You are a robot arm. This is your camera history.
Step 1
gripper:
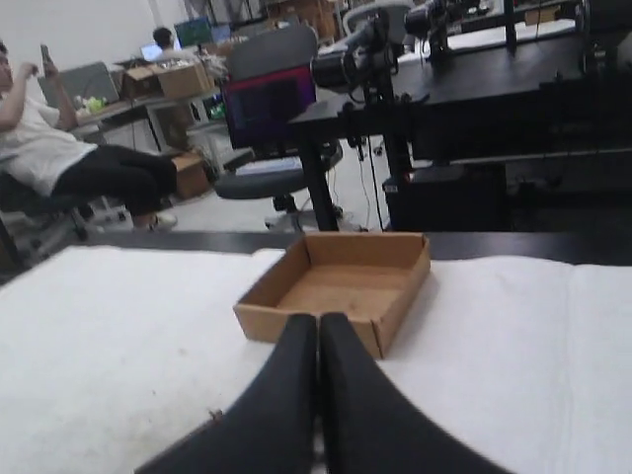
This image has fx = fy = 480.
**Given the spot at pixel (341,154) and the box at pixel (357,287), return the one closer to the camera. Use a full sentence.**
Of the spot at pixel (341,154) and the box at pixel (357,287), the camera is closer to the box at pixel (357,287).

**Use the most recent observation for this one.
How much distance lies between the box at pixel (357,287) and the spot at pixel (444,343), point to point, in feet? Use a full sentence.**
distance from the box at pixel (357,287) to the spot at pixel (444,343) is roughly 0.4 ft

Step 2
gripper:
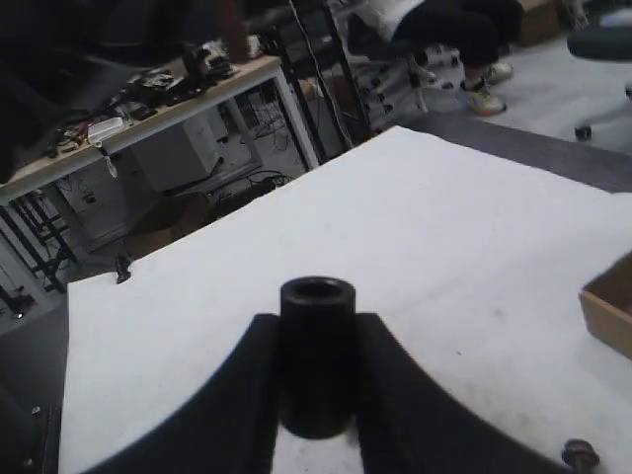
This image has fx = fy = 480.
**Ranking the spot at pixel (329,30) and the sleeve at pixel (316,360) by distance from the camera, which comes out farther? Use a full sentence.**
Between the spot at pixel (329,30) and the sleeve at pixel (316,360), the more distant from the lens is the spot at pixel (329,30).

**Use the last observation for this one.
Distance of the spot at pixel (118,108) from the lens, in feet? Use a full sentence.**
The spot at pixel (118,108) lies at roughly 6.5 ft from the camera.

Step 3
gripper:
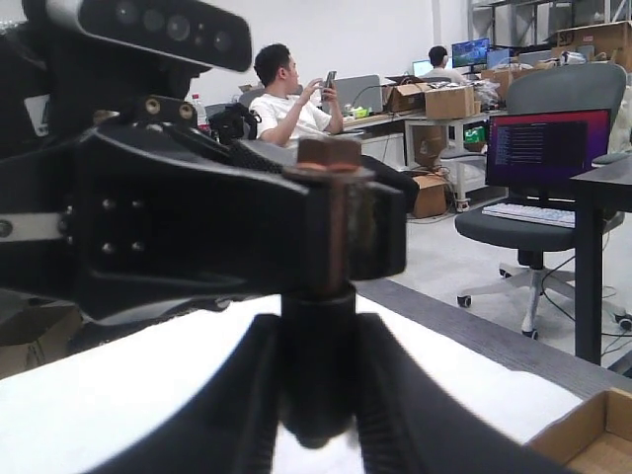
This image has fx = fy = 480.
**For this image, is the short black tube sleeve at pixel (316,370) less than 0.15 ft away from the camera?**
no

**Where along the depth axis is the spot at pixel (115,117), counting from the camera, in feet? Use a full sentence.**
The estimated depth of the spot at pixel (115,117) from the camera is 0.6 ft.

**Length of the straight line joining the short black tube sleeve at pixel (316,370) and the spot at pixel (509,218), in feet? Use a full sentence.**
The short black tube sleeve at pixel (316,370) and the spot at pixel (509,218) sit about 6.4 ft from each other.

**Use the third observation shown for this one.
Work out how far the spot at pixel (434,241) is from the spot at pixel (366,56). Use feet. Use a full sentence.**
distance from the spot at pixel (434,241) to the spot at pixel (366,56) is roughly 9.4 ft

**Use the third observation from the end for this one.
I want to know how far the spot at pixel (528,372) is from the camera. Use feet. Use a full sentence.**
The spot at pixel (528,372) has a depth from the camera of 1.2 ft.

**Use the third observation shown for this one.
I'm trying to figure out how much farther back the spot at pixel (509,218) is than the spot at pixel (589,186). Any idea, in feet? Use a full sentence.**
How much farther the spot at pixel (509,218) is than the spot at pixel (589,186) from the camera: 2.2 ft.

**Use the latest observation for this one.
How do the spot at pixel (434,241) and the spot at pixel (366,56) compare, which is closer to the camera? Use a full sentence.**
From the camera's viewpoint, the closer of the spot at pixel (434,241) and the spot at pixel (366,56) is the spot at pixel (434,241).

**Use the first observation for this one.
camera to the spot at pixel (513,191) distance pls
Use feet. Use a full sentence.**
The photo places the spot at pixel (513,191) at a depth of 6.8 ft.

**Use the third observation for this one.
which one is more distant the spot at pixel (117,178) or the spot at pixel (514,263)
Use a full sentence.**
Between the spot at pixel (117,178) and the spot at pixel (514,263), the more distant from the lens is the spot at pixel (514,263).

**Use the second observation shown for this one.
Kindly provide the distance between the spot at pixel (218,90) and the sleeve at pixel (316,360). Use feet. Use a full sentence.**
The estimated distance from the sleeve at pixel (316,360) to the spot at pixel (218,90) is 5.7 ft.

